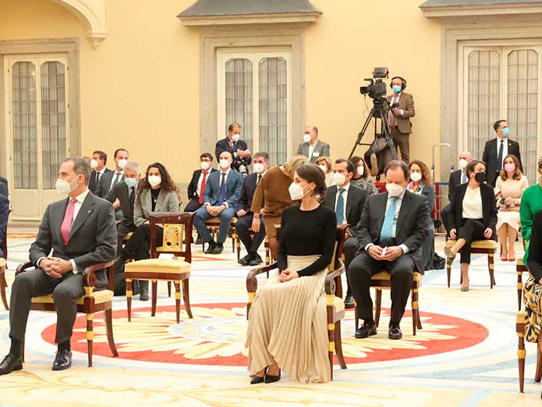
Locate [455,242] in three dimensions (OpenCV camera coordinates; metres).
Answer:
(1.69, 0.36, 10.23)

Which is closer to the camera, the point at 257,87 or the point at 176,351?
the point at 176,351

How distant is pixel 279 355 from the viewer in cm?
624

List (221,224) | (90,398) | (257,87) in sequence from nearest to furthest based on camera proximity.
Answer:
1. (90,398)
2. (221,224)
3. (257,87)

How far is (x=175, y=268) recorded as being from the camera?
28.1ft

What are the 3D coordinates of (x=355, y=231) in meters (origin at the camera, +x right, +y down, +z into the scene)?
(0.69, 0.23, 9.21)

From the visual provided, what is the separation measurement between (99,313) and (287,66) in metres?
8.16

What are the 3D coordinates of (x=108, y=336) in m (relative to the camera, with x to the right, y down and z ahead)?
(-1.01, 0.82, 7.01)

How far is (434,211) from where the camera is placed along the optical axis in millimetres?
14532

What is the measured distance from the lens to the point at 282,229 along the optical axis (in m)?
6.73

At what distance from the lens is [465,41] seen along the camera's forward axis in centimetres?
1540

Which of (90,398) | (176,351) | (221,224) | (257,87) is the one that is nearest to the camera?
(90,398)

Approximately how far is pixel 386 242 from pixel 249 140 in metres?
9.09

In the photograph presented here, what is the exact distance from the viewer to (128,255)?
33.6 ft

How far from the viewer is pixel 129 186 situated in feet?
35.3

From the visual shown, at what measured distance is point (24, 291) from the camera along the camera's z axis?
6758 millimetres

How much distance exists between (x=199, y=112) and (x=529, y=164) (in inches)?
194

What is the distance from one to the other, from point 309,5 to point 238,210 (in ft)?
12.5

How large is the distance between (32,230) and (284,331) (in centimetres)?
1202

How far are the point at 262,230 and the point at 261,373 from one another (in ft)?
21.3

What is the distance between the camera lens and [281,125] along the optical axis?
54.5ft

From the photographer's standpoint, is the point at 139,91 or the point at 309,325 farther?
the point at 139,91

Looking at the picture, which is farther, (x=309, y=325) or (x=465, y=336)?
(x=465, y=336)
